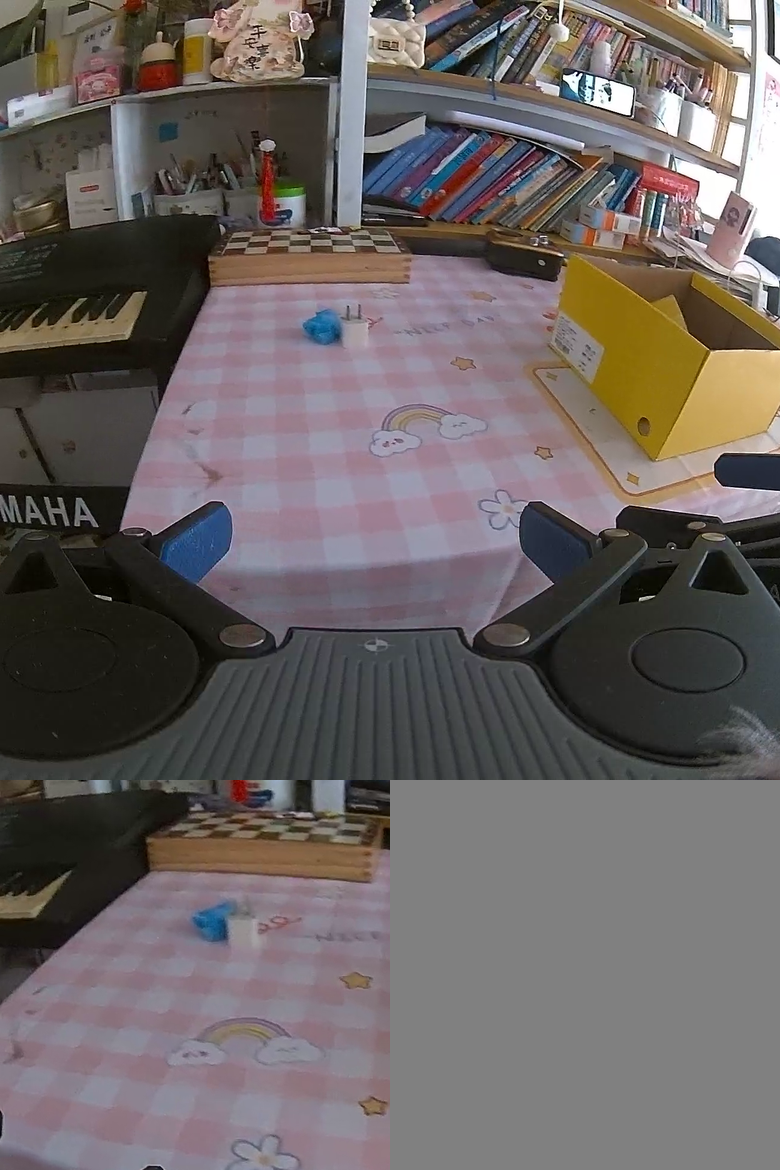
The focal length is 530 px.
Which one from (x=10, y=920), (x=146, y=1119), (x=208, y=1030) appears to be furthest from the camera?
(x=10, y=920)

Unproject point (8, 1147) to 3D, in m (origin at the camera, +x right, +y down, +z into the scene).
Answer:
(-0.122, 0.103, 0.313)

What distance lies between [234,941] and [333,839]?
21.3 centimetres

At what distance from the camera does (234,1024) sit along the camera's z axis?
388 millimetres

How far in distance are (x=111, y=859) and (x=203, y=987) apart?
29.6cm

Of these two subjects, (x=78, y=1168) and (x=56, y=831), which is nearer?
(x=78, y=1168)

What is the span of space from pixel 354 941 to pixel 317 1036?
0.148 meters

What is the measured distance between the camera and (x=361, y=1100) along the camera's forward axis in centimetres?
30.4

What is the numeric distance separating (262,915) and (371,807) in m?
0.313

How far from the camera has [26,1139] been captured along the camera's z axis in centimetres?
31.5

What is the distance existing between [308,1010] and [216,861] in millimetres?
319

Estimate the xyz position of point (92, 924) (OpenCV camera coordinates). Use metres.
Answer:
(-0.113, -0.056, 0.576)

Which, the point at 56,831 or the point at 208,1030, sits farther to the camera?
the point at 56,831

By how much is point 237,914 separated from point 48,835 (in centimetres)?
42.0

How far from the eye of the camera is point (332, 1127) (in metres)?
0.289

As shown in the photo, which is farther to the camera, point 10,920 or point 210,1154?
point 10,920

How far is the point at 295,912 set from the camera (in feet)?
1.776

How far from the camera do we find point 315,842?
0.603 m

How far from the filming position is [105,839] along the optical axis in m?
0.716

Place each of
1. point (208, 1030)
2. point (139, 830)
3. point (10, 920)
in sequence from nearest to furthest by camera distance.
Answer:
point (208, 1030) → point (10, 920) → point (139, 830)

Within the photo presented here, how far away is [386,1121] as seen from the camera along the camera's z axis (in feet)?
0.942

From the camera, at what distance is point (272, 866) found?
632mm

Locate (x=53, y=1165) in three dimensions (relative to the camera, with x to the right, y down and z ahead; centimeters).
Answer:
(-8.9, 10.9, 29.8)
